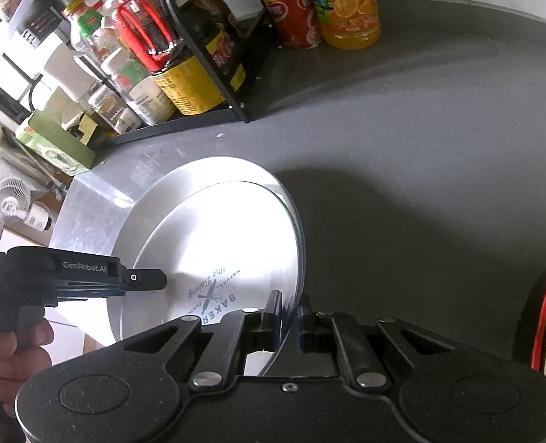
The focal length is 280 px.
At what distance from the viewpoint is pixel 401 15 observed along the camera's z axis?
28.7 centimetres

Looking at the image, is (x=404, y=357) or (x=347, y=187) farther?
(x=347, y=187)

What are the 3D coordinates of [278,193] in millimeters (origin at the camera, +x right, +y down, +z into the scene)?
(3, -17, 168)

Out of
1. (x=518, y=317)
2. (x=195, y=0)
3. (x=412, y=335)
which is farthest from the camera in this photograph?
(x=195, y=0)

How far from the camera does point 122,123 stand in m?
0.38

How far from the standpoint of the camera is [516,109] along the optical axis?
19.8 cm

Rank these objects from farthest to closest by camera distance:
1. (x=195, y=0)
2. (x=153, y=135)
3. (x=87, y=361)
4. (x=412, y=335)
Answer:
(x=153, y=135), (x=195, y=0), (x=412, y=335), (x=87, y=361)

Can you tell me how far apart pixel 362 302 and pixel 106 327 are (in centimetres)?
29.3

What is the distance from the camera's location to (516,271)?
15.6cm

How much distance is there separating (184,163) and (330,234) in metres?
0.20

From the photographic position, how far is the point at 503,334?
144 mm

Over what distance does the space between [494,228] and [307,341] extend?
0.627 ft

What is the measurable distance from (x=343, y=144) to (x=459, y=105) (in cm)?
13.8

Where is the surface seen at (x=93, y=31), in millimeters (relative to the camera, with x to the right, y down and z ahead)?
(-252, -262, 258)

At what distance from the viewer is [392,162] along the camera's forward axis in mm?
231

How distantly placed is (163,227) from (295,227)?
0.13 meters

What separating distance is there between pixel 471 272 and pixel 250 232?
0.556 ft

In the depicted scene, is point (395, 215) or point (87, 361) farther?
point (395, 215)

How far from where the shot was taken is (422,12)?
0.27m

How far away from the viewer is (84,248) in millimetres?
357

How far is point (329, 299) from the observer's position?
0.21 m

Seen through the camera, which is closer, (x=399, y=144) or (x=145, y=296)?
(x=145, y=296)

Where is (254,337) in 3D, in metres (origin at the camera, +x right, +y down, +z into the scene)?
(-0.007, 0.040, 0.091)
